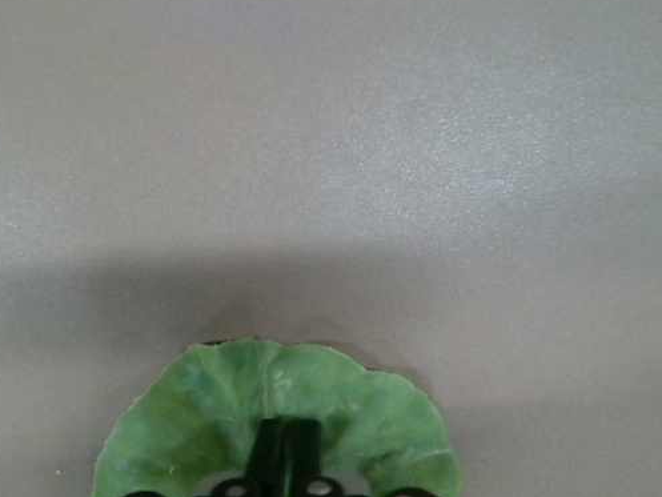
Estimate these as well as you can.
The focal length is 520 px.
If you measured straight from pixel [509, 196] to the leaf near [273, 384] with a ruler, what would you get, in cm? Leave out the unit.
9.3
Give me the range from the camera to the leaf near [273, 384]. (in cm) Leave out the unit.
15.2
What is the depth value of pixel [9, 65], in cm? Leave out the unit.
16.0
